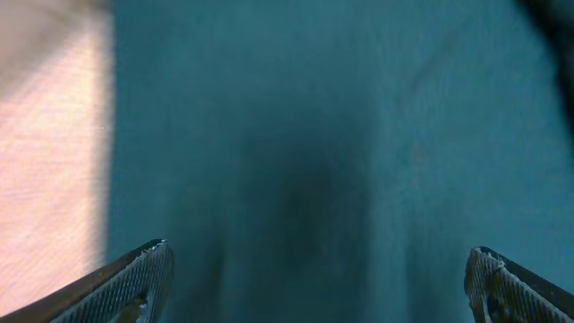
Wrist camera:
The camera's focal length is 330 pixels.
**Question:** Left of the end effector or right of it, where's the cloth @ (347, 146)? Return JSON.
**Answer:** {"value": "right"}

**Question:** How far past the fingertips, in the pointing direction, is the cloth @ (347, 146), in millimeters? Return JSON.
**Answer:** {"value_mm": 96}

